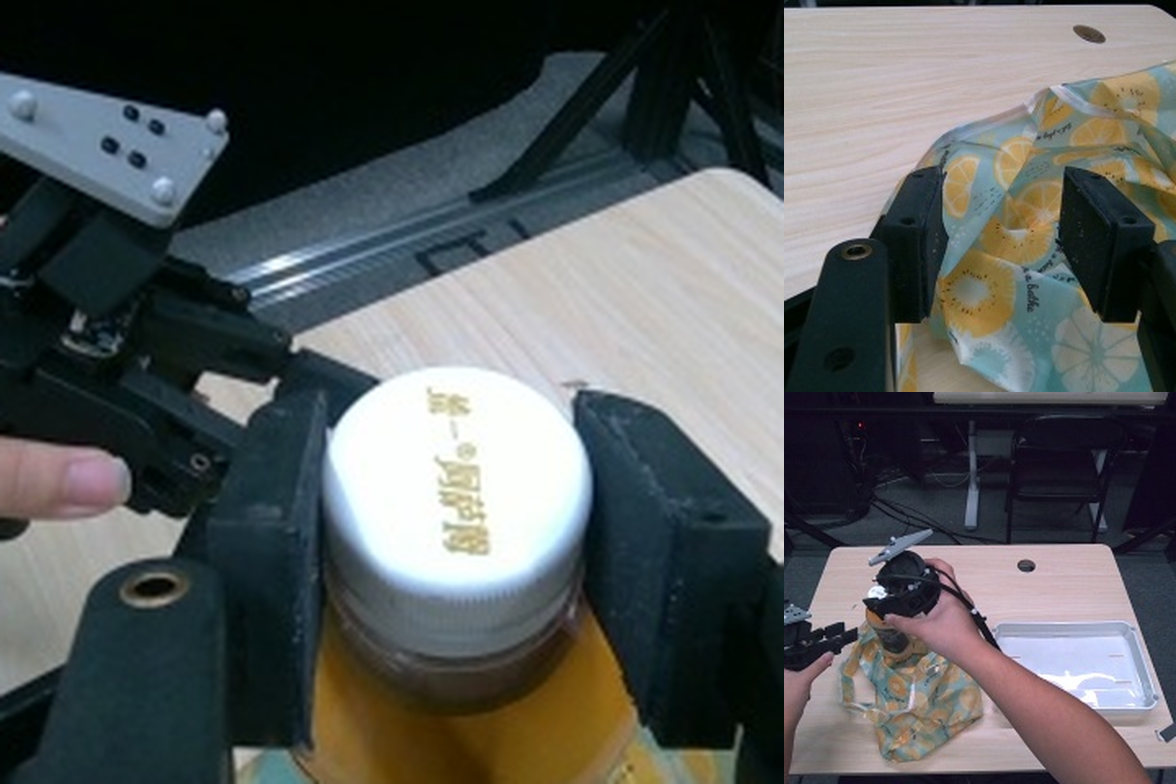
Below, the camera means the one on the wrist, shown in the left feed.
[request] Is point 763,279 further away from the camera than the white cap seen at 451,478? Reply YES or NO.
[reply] YES
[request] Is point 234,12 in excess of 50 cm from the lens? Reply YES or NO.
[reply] YES
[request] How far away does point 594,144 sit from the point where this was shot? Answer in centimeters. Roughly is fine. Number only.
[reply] 155
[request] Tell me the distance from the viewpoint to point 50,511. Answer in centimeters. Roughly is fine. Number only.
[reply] 21
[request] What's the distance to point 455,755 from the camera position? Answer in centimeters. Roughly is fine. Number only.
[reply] 8
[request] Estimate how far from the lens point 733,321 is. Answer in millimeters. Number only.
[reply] 488
